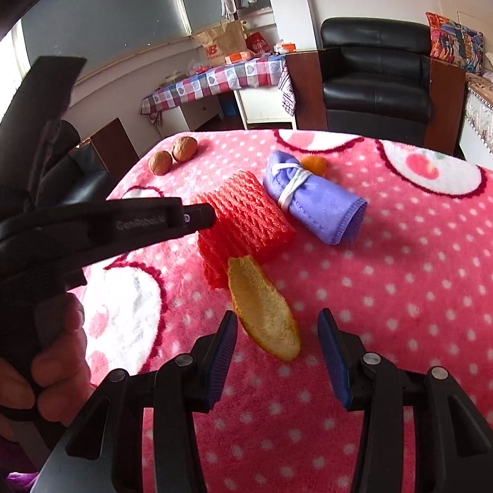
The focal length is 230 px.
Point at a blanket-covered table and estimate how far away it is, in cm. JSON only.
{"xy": [432, 266], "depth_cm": 13.0}
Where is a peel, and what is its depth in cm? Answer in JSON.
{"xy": [265, 311], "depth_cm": 12.1}
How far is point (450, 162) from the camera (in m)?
0.173
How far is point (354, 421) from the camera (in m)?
0.090
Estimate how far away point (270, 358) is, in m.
0.118
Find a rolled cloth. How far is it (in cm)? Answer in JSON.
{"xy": [314, 201], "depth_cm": 14.3}
